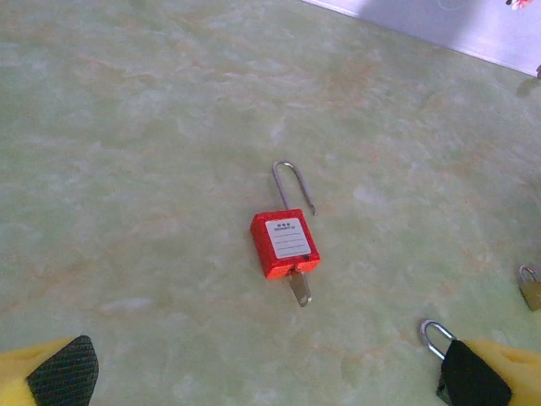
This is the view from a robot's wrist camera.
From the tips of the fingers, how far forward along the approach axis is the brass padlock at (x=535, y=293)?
Roughly 18.4 cm.
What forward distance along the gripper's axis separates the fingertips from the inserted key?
13.7 cm in the pointing direction.
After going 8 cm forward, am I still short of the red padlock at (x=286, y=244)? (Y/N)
Y
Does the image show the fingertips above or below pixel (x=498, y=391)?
In the image, the fingertips are above pixel (x=498, y=391).
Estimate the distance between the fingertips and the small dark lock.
roughly 23.3 cm
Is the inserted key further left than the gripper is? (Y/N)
N
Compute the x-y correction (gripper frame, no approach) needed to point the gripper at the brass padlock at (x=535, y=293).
You'd move 23.4 cm right and 14.0 cm down.
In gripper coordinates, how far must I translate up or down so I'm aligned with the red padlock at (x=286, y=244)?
Move 6.8 cm down.
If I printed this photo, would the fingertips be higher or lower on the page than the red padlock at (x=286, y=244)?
The fingertips are lower in the photo.
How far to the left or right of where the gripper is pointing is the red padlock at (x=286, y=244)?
Just about 0.9 cm right.
